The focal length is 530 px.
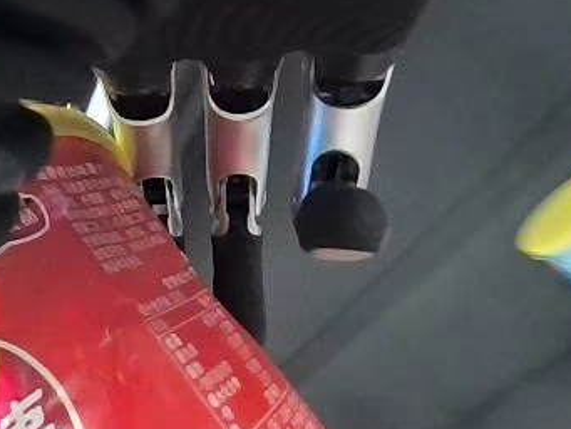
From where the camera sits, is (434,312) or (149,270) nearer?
(149,270)

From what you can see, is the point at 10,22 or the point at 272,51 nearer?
the point at 10,22

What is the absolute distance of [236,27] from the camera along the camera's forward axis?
8.2 centimetres

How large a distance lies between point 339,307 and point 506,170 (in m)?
0.234

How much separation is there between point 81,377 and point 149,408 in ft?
0.041

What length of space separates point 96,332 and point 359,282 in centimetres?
57.0

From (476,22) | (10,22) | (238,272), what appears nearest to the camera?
(10,22)

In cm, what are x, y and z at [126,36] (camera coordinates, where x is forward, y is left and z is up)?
(6.3, 1.9, 2.1)

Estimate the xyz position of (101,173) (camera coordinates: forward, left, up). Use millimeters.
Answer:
(110, 39, 9)

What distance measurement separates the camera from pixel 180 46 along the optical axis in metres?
0.081

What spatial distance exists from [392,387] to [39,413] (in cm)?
65.8

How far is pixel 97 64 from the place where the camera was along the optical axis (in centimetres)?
6.3

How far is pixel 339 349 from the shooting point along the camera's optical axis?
2.257 feet

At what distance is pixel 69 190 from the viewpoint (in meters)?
0.100

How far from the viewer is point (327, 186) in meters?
0.137

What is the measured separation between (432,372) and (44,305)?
0.635m

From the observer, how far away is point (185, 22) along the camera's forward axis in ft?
0.249

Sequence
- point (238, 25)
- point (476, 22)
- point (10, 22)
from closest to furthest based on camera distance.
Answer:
point (10, 22) → point (238, 25) → point (476, 22)

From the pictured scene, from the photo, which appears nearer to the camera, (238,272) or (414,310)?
(238,272)

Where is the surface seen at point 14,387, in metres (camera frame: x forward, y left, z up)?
(0.078, 0.044, -0.028)

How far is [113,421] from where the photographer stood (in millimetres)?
79

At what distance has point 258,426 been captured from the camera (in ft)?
0.306
